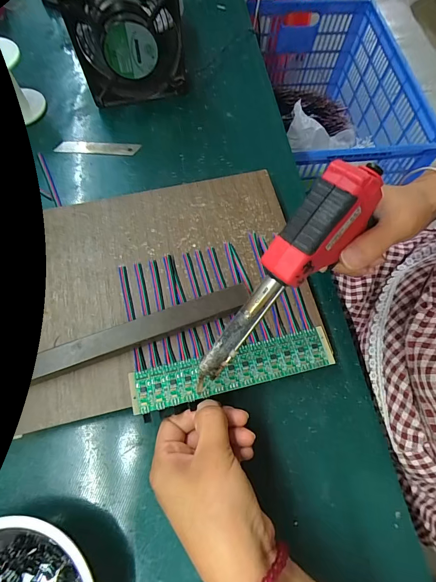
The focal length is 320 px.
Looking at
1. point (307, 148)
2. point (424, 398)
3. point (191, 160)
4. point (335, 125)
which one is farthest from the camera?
point (335, 125)

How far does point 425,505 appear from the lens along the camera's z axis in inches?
13.72

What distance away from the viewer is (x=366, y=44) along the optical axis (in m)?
1.093

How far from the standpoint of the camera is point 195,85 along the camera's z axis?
1.412 ft

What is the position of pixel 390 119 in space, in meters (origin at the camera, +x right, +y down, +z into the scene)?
(0.543, -0.540, 1.025)

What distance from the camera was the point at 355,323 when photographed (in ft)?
1.306

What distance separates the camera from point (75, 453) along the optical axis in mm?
271

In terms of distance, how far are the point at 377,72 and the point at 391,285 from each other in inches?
40.43

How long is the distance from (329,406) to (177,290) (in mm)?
168

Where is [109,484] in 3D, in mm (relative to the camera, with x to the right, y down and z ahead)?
(-88, 156, 263)

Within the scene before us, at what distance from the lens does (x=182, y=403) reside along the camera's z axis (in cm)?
25.6

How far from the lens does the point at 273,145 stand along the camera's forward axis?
1.290 ft

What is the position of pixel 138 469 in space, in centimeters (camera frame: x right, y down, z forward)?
(-6.5, 14.7, 26.7)

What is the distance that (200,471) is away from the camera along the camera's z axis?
0.203 meters

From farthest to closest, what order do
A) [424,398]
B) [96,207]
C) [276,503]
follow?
[96,207]
[276,503]
[424,398]

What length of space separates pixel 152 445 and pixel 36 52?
1.768 ft

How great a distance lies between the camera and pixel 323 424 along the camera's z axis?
27.9cm

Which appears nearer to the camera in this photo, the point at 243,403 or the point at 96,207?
the point at 243,403

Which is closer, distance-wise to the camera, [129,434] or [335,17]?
[129,434]

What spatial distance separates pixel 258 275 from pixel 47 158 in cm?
29.5

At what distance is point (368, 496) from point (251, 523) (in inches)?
4.98

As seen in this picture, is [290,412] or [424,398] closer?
[424,398]

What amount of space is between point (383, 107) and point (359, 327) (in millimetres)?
970
